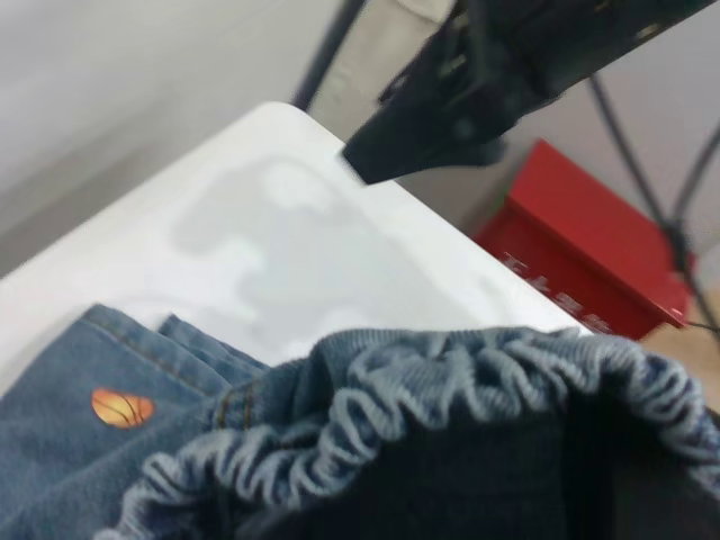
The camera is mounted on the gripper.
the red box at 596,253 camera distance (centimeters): 116.6
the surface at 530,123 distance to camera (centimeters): 126.9
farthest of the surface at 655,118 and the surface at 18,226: surface at 655,118
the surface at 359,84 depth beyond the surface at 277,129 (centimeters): 36.2
